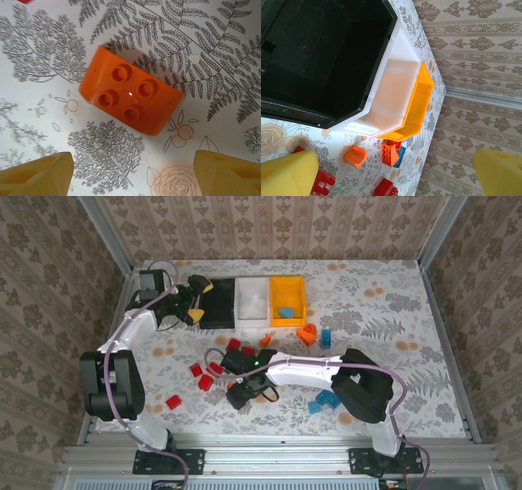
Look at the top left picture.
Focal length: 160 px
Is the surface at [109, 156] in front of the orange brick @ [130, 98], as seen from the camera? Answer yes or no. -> No.
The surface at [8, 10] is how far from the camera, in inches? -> 4.3 inches.
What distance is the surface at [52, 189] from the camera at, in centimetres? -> 7.2 centimetres.
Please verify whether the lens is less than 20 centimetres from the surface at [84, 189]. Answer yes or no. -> Yes.
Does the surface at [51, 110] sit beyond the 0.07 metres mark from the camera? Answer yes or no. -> Yes.
